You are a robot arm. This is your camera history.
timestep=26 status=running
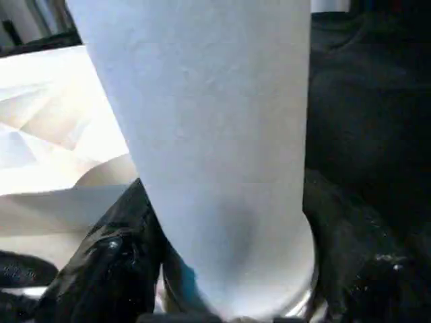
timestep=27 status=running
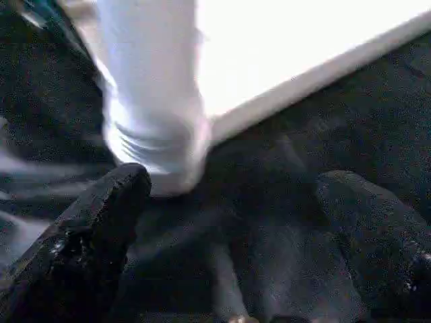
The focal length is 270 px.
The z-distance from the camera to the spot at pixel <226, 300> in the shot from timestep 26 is 79 millimeters.
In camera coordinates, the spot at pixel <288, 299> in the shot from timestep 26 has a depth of 79 millimeters.
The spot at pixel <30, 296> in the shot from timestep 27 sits 49 millimeters from the camera.
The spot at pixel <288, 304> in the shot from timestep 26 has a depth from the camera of 79 millimeters.
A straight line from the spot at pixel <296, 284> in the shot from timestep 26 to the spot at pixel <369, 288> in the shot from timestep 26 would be 21 millimeters long.
